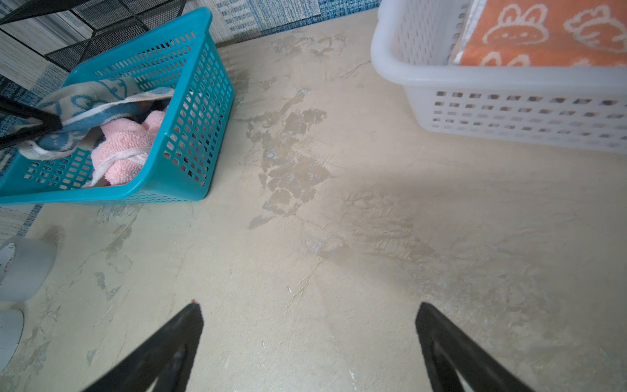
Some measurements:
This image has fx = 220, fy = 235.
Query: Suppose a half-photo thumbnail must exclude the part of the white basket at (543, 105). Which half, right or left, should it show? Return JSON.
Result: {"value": "left"}
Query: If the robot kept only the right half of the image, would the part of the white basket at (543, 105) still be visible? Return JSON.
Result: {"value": "yes"}
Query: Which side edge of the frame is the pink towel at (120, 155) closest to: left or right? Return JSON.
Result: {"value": "left"}
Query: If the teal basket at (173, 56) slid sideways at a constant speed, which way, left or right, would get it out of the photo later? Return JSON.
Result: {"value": "right"}
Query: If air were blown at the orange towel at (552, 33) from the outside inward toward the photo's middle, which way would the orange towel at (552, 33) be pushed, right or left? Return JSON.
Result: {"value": "left"}
